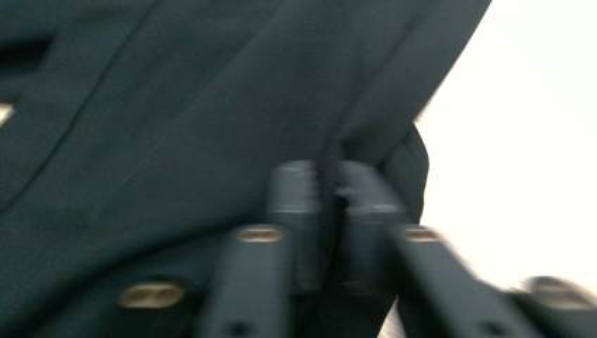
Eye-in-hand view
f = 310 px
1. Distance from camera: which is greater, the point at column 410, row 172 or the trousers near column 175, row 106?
The trousers near column 175, row 106 is farther.
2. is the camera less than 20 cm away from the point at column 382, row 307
Yep.
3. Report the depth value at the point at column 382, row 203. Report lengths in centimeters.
It's roughly 7.8 cm from the lens.
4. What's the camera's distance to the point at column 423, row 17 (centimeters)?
I'd estimate 16.0 cm.
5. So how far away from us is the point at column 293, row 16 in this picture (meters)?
Looks like 0.150 m.
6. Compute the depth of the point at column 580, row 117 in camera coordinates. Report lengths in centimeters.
Around 13.7 cm.
